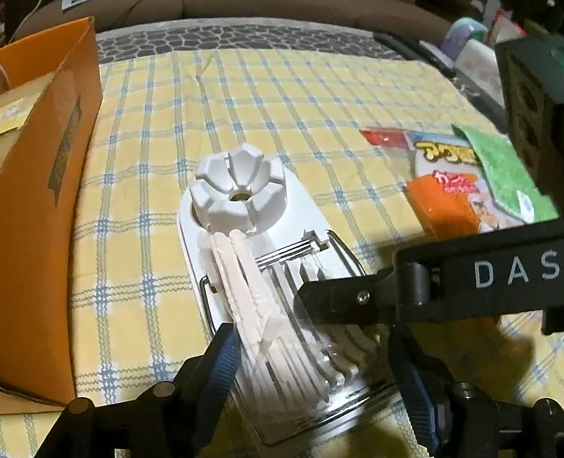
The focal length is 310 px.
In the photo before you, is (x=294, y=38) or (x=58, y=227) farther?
(x=294, y=38)

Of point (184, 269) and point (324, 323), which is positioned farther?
point (184, 269)

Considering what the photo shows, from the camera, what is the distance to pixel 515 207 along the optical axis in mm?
220

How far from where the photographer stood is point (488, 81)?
1.384 ft

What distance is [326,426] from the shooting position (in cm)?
11.2

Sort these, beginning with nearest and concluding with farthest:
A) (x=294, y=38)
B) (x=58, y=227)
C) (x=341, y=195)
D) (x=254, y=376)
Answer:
(x=254, y=376), (x=58, y=227), (x=341, y=195), (x=294, y=38)

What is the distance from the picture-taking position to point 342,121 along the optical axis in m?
0.29

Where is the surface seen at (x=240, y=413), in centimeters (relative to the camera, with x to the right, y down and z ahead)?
(-2.0, 7.9, 11.5)

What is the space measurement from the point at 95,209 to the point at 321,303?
159 mm

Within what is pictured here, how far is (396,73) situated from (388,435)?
1.545ft

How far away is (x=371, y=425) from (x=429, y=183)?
7.20 inches

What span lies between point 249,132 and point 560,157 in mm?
225

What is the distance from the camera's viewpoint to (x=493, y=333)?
16.6cm

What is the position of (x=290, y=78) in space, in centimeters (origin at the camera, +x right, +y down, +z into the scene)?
(0.6, -17.9, 33.2)

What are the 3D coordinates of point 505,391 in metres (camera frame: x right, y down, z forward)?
(0.143, 0.104, 0.138)

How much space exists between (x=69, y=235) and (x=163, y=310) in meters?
0.08

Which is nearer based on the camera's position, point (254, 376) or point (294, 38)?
point (254, 376)

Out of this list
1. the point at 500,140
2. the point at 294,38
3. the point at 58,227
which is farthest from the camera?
the point at 294,38

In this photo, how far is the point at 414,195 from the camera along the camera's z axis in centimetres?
22.3

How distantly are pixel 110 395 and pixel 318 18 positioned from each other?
1.14 metres

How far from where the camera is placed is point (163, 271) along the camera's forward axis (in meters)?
0.16

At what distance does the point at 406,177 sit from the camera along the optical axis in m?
0.25

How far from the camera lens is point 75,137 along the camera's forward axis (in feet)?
0.57
